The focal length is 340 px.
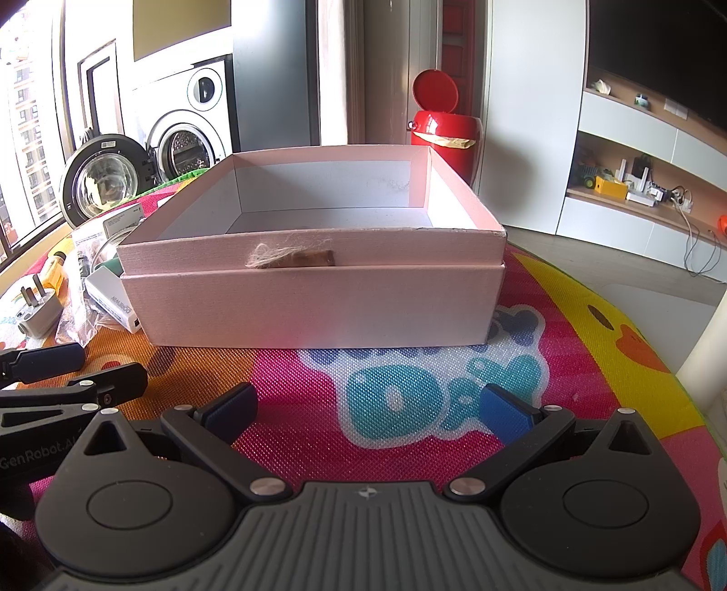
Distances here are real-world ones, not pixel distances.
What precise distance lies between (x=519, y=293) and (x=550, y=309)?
0.99 inches

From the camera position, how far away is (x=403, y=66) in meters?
1.078

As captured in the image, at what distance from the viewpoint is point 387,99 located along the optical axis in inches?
46.31

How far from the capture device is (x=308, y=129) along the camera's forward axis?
1092mm

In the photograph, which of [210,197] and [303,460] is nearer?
[303,460]

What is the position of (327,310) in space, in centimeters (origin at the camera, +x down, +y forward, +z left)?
(0.2, 16.5, 2.0)

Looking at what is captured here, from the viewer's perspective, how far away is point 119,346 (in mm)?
177

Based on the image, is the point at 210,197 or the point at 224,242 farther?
the point at 210,197

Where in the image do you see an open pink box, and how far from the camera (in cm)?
(314, 300), 16.1 cm

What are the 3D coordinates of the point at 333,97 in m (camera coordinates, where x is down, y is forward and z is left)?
(-0.714, 0.998, 0.123)

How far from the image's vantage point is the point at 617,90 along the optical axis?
1.041 m

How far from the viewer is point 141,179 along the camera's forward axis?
126.0 cm

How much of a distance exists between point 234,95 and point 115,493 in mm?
1392

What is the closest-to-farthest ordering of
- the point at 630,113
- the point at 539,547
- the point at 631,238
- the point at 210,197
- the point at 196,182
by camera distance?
the point at 539,547 < the point at 196,182 < the point at 210,197 < the point at 630,113 < the point at 631,238

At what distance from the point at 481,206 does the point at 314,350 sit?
11.9 cm

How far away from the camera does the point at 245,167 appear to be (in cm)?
29.7

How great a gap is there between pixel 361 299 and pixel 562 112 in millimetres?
1565

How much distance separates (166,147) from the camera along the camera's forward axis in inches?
49.54
